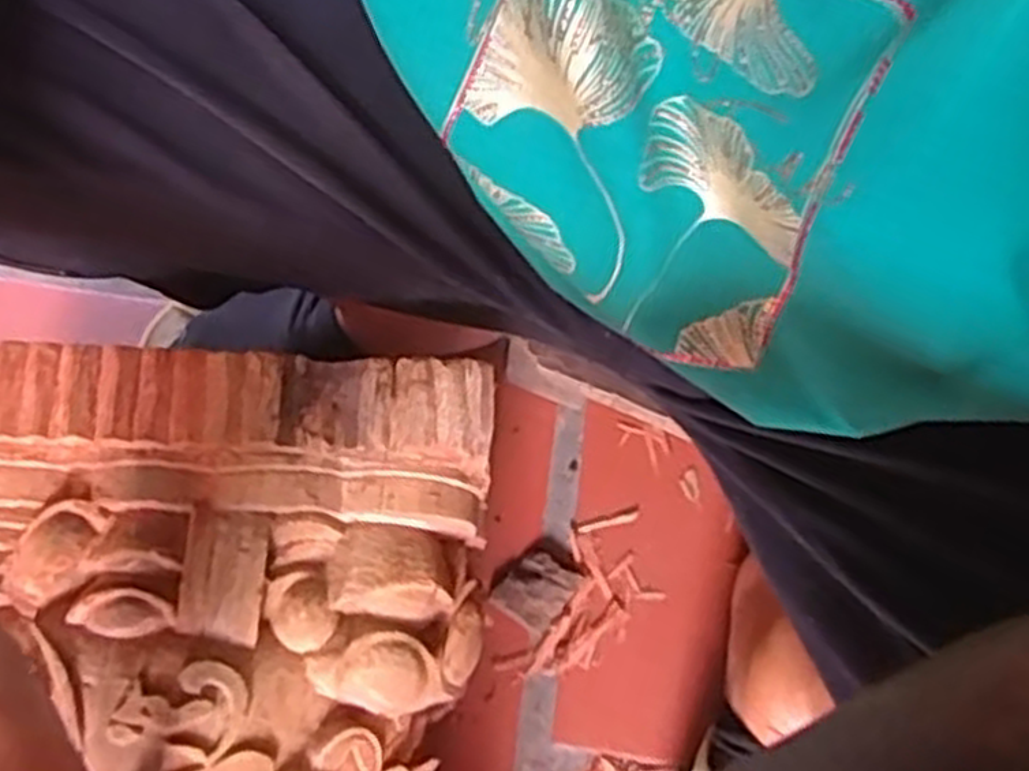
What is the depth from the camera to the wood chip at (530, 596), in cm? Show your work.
Edges: (563, 549), (507, 617)
Real size across the line of sight ≈ 5.1 cm
Apparent size = √((563 - 507)² + (617 - 549)²) = 88 px
Focal length ≈ 990 px
Depth = focal length × real size / apparent size = 990 × 5.1 / 88 = 57.4 cm
